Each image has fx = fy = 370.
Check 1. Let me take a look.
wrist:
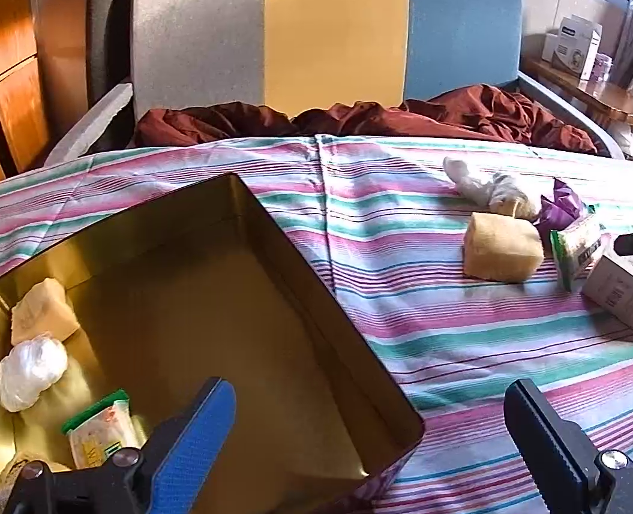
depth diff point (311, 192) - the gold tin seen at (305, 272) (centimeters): 14
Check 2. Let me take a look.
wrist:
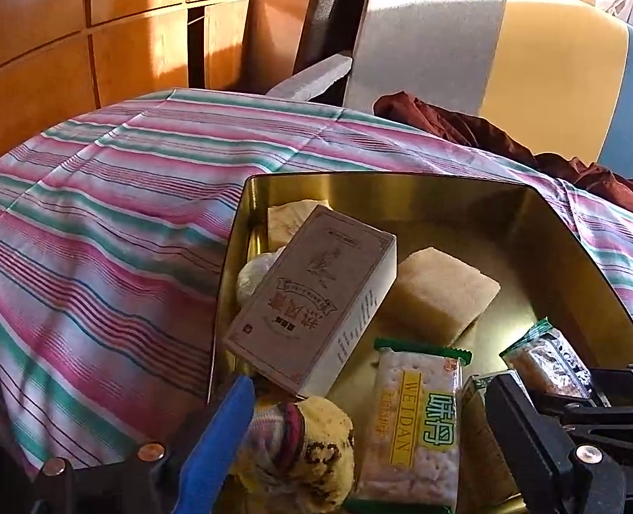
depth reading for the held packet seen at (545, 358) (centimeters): 18
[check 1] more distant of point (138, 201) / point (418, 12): point (418, 12)
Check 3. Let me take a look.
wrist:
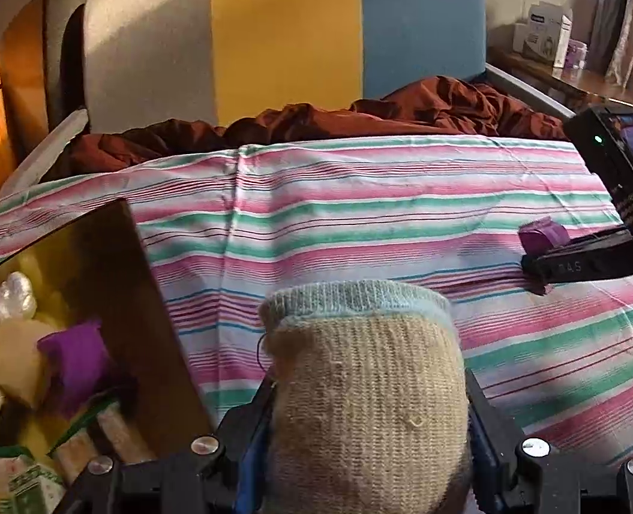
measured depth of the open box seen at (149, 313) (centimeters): 25
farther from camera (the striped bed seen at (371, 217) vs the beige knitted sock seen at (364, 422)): striped bed
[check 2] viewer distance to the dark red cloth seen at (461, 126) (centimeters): 58
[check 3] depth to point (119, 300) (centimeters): 26
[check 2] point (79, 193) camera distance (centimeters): 37
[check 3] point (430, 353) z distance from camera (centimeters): 9
